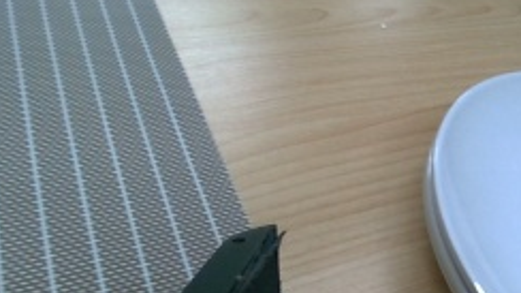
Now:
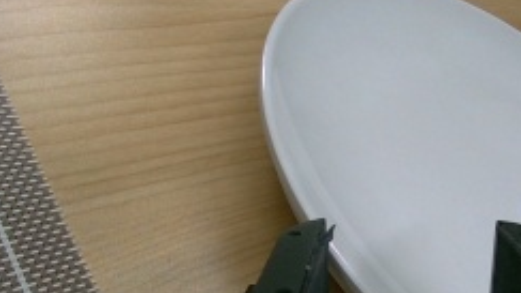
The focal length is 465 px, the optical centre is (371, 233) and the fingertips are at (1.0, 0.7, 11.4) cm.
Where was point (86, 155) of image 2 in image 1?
[291, 243]
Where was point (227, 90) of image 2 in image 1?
[390, 182]
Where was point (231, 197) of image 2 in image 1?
[396, 274]
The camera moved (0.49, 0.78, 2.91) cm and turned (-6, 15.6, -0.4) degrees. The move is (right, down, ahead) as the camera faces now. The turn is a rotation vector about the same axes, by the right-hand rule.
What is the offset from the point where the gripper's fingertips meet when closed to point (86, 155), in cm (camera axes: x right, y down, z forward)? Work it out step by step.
Same point in image 1: (291, 243)
Lens distortion: small
With the camera's turn undone = (291, 243) rotated by (6, -15.6, 0.4) degrees = (150, 192)
Parallax in x = 150 - 86 = 64 px
Pixels from centre = 150 - 371 = -221 px
Depth = (focal length * move right - pixels from centre * move ahead) / parallax = (465 * 0.49 - (-221) * 2.91) / 64 = (227.85 - (-643.11)) / 64 = 870.96 / 64 = 13.6 cm
Right of the camera = (x - centre x) * depth / focal length = (86 - 371) * 13.6 / 465 = -8.3 cm
Down from the camera = (y - centre y) * depth / focal length = (155 - 233) * 13.6 / 465 = -2.3 cm
From the fingertips = (right, down, depth) - fingertips = (-8.3, -2.3, 13.6) - (1.0, 0.7, 11.4) = (-9.3, -3.0, 2.2) cm
Between the fingers? no
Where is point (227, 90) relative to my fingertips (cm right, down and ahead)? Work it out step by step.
Same point in image 1: (390, 182)
Lens distortion: small
With the camera's turn undone = (390, 182) rotated by (6, -15.6, 0.4) degrees = (261, 129)
Parallax in y = 129 - 90 = 39 px
Pixels from centre = 129 - 233 = -104 px
Depth = (focal length * move down - pixels from centre * move ahead) / parallax = (465 * 0.78 - (-104) * 2.91) / 39 = (362.7 - (-302.64)) / 39 = 665.34 / 39 = 17.1 cm
Right of the camera = (x - centre x) * depth / focal length = (227 - 371) * 17.1 / 465 = -5.3 cm
Down from the camera = (y - centre y) * depth / focal length = (90 - 233) * 17.1 / 465 = -5.3 cm
From the fingertips = (right, down, depth) - fingertips = (-5.3, -5.3, 17.1) - (1.0, 0.7, 11.4) = (-6.3, -6.0, 5.7) cm
Between the fingers? no
